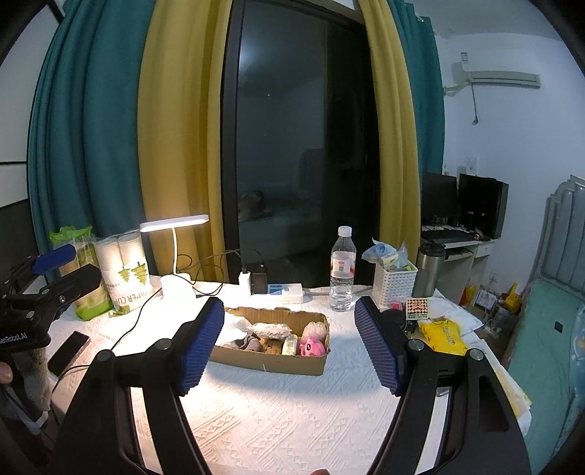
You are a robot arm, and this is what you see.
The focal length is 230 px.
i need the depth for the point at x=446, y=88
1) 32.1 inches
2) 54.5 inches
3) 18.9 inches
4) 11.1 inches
2) 54.5 inches
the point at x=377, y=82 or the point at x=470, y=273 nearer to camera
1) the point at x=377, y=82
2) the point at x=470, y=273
1) the point at x=377, y=82
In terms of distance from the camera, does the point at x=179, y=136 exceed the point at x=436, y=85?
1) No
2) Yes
1) No
